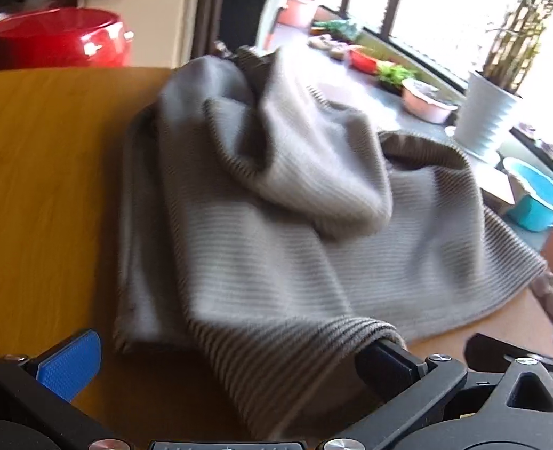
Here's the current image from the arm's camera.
Can you tell me which is farther away, point (203,369) or point (403,65)?
Answer:
point (403,65)
Can you tell me which is farther away, point (323,247) or point (44,334)?
Answer:
point (323,247)
Can you tell me which is farther away, point (53,331) or point (49,196)?
Answer:
point (49,196)
For this image, determine the depth of point (434,55).
Answer:
around 247.9 cm
